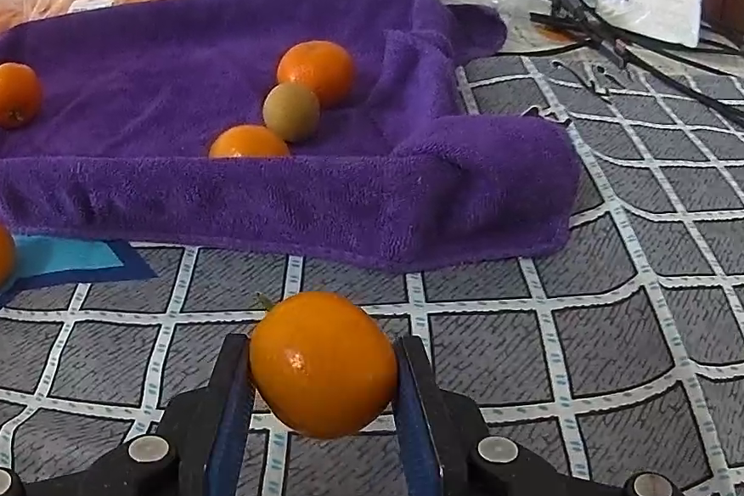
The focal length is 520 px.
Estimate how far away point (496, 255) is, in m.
0.183
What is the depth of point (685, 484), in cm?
10.3
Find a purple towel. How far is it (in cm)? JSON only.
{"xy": [399, 181], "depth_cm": 17.2}
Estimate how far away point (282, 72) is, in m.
0.262
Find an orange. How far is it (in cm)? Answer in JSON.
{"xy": [324, 365], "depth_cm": 9.8}
